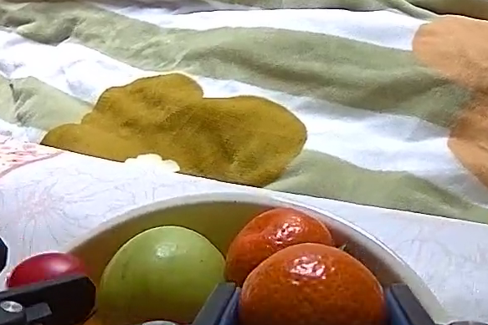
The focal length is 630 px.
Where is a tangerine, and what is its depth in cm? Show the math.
Pixel: (310, 307)
Edges: (239, 316), (385, 316)
Size in the image = 385 - 239 = 146 px
True size: about 3.1 cm
Depth = focal length * true size / size in the image = 630 * 3.1 / 146 = 13.4 cm
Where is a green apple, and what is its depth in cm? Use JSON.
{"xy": [166, 272], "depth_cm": 21.8}
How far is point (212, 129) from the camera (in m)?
0.585
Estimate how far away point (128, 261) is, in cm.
22.6
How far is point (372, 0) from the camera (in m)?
0.657
